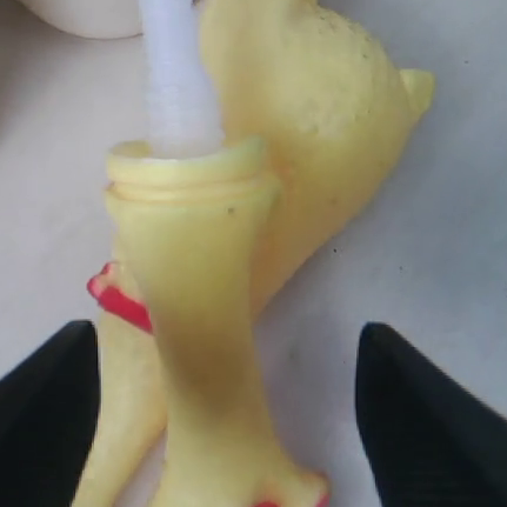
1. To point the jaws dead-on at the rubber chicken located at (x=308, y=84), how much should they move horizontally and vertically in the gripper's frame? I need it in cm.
2.2 cm to the right, 4.7 cm up
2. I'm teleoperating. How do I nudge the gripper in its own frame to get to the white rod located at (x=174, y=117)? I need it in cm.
1.3 cm to the left, 4.6 cm up, 2.7 cm forward
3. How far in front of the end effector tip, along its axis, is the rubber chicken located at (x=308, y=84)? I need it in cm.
6.7 cm
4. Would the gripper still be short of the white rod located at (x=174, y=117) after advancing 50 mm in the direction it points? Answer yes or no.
No
